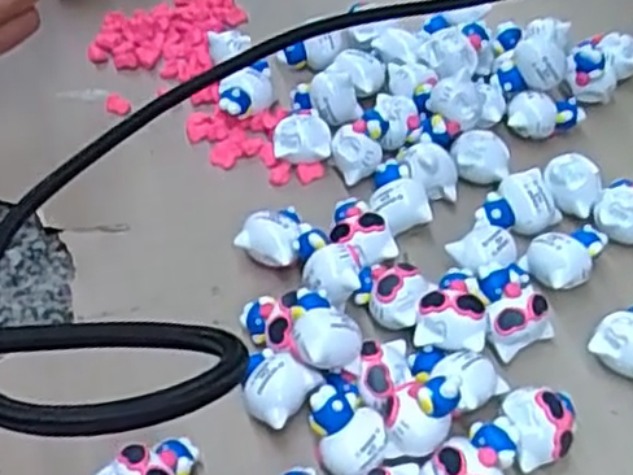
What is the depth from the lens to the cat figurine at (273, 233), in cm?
36.4
